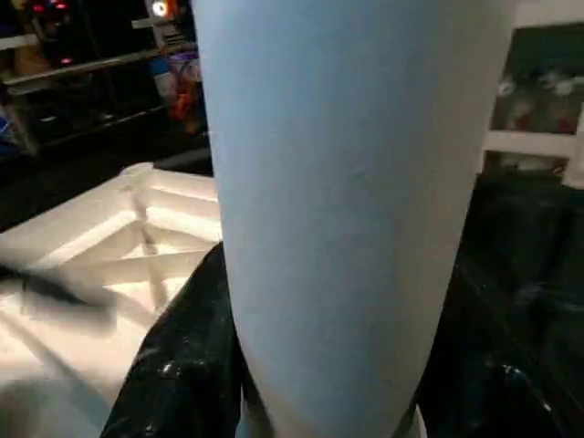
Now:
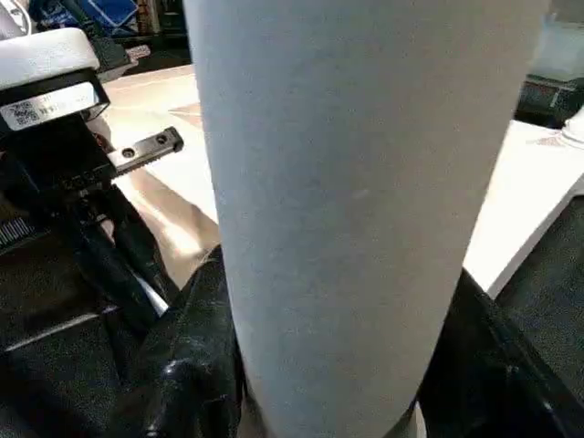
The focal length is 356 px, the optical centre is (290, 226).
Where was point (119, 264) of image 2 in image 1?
out of view
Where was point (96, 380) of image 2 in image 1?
out of view
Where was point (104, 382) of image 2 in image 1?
out of view
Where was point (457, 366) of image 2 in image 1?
on the gripper
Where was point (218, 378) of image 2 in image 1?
on the gripper
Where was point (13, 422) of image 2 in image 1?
out of view
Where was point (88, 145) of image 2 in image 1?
out of view
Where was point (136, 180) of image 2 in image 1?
[27, 363]
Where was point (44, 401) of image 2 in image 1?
out of view
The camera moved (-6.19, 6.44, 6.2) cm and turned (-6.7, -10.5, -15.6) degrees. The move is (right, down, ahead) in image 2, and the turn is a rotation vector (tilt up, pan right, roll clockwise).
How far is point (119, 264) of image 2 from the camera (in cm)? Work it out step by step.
In image 1: out of view, so can't triangulate
Depth by eye ~ 17.1 cm
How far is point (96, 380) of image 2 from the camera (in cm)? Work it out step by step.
In image 1: out of view, so can't triangulate
Depth by eye ~ 17.0 cm
